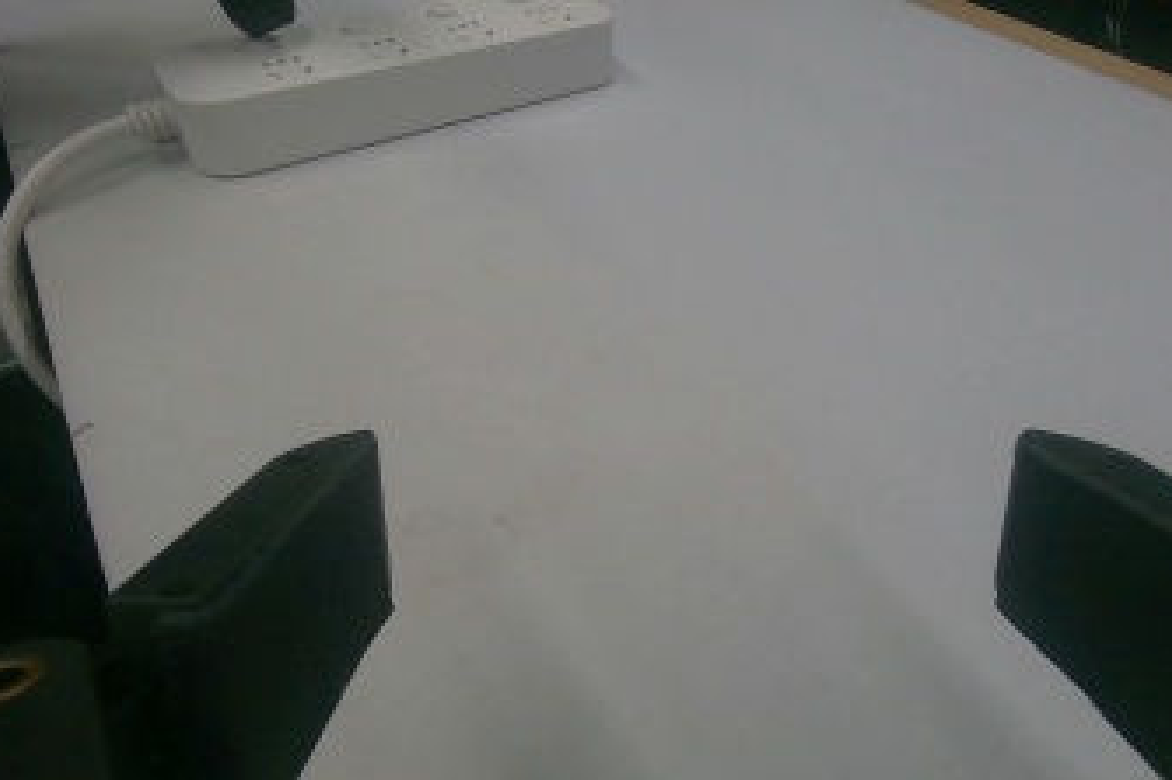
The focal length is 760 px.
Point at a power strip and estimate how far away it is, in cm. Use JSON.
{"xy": [288, 96], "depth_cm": 29.9}
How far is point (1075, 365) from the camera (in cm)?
23.5
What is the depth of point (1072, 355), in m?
0.24
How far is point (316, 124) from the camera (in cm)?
31.0
